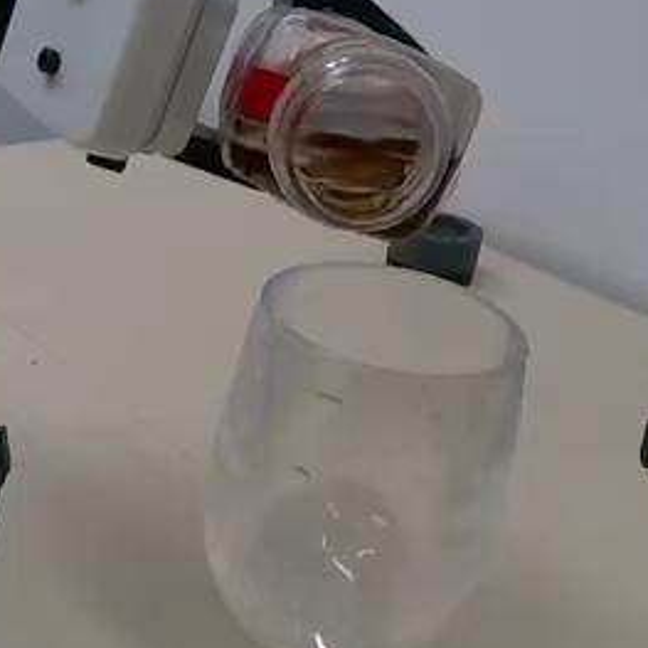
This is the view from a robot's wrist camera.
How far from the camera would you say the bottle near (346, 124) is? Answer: I'd estimate 21.8 centimetres.
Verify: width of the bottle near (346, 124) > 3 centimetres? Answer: Yes
